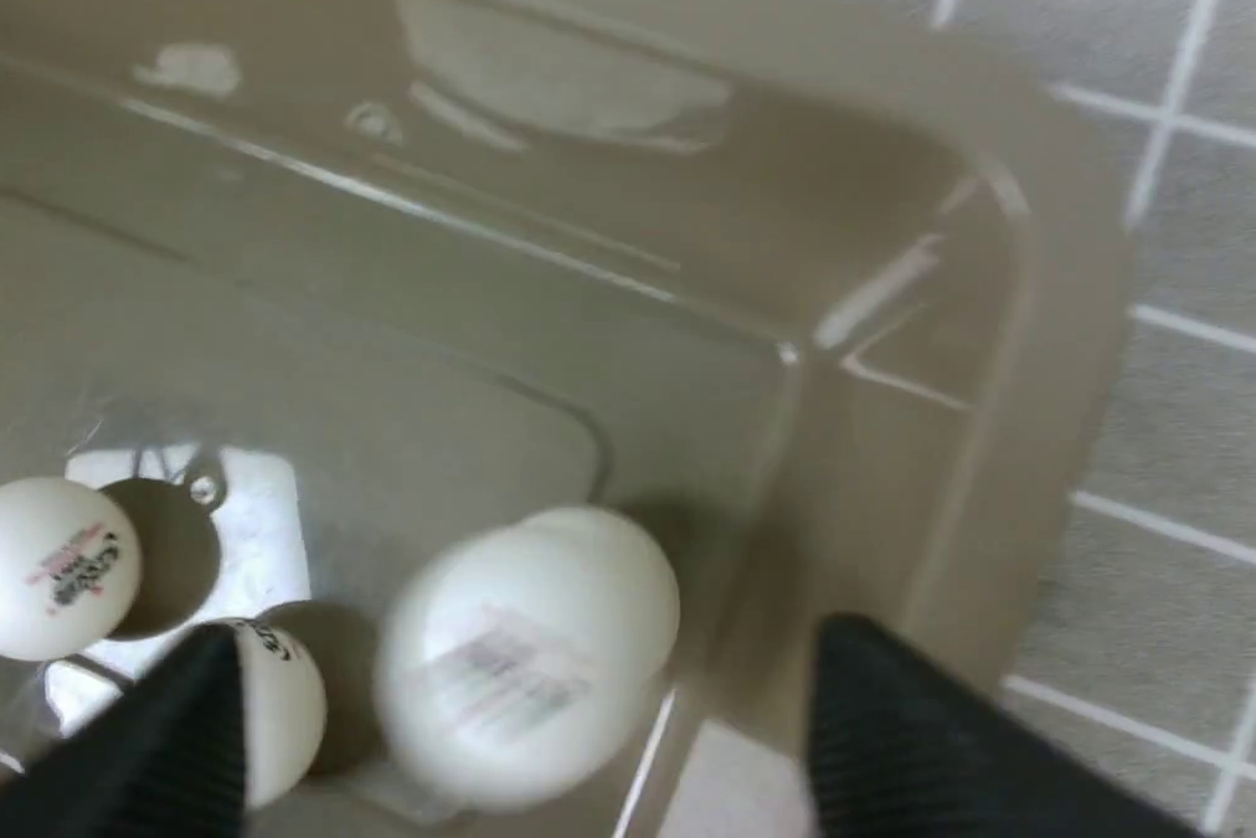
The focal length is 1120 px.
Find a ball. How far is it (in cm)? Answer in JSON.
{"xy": [40, 569], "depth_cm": 24.1}
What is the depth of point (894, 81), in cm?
15.5
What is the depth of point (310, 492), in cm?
26.2
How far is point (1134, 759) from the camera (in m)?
0.228
